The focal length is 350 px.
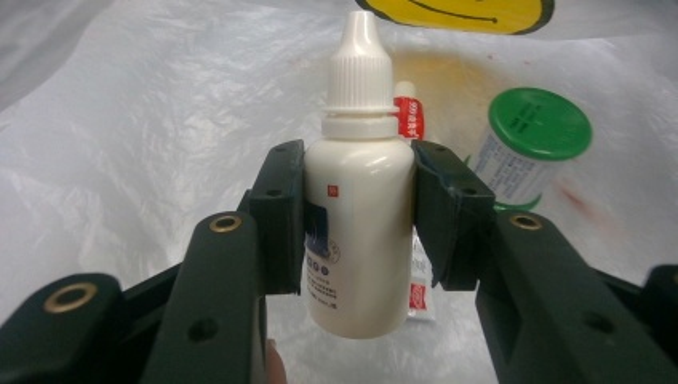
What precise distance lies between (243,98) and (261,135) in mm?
33

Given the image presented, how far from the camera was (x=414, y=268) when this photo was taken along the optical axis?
148 mm

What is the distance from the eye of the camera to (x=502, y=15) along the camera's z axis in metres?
0.198

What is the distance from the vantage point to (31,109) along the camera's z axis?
201 millimetres

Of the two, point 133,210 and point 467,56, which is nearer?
point 133,210

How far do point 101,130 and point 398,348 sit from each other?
187mm

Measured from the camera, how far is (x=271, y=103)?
0.695 ft

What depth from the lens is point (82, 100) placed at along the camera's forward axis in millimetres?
201

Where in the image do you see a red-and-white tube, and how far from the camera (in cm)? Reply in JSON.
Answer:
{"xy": [408, 112], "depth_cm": 18.9}

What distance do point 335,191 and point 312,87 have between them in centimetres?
15.5

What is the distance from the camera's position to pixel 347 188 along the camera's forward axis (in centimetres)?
8.2

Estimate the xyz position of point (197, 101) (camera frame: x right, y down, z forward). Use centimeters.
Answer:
(-8.5, -5.4, 20.7)

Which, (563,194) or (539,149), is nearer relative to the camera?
(539,149)

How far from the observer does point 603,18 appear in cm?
28.7

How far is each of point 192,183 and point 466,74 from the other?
0.188 meters

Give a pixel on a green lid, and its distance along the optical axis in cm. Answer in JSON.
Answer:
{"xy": [541, 124], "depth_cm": 13.7}

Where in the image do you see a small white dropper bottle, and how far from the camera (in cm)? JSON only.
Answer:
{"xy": [357, 216], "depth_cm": 8.4}

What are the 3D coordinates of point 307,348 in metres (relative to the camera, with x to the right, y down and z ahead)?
(-0.012, 0.061, 0.135)

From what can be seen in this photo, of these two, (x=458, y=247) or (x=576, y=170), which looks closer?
(x=458, y=247)

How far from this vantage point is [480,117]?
0.212 meters
